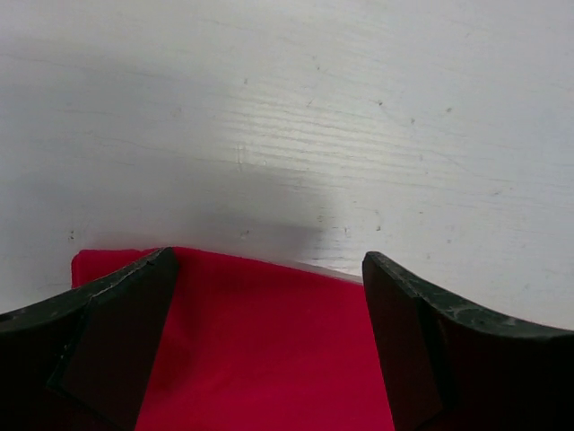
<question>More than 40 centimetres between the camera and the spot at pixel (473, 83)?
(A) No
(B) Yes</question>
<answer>A</answer>
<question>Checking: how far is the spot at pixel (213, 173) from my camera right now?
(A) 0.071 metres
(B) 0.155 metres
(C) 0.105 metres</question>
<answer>B</answer>
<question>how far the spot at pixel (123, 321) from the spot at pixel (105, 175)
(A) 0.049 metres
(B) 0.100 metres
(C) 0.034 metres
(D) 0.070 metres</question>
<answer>D</answer>
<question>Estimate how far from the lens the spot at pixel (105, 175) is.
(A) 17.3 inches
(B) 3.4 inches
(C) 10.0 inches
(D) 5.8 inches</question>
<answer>D</answer>
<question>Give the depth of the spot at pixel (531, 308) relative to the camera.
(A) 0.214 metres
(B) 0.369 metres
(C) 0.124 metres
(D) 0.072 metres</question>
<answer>A</answer>
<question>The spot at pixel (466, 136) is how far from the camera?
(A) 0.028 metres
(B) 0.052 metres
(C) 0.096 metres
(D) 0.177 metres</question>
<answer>D</answer>
